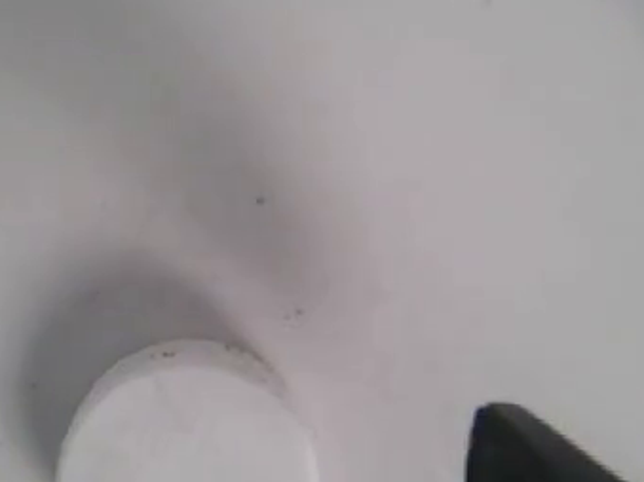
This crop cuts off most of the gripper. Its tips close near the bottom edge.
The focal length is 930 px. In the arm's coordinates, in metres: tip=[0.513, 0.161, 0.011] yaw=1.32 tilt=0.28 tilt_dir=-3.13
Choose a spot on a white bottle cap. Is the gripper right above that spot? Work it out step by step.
White bottle cap: pixel (187, 462)
Spot straight below the gripper: (229, 409)
Gap right in the picture ~ -0.007 m
Gap up in the picture ~ -0.009 m
Picture right, in the arm's axes = (cos(yaw), sin(yaw)) = (cos(1.32), sin(1.32)) = (0.248, 0.969)
Picture up, in the arm's axes = (-sin(yaw), cos(yaw)) = (-0.969, 0.248)
Move = gap right * picture right + gap up * picture up = -0.007 * (0.248, 0.969) + (-0.009) * (-0.969, 0.248) = (0.007, -0.009) m
Target = tip + move = (0.513, 0.161) + (0.007, -0.009) = (0.520, 0.152) m
Distance to move = sqrt(0.007**2 + (-0.009)**2) = 0.011 m
Lined up (within 0.02 m)? 0.011 < 0.02, so yes
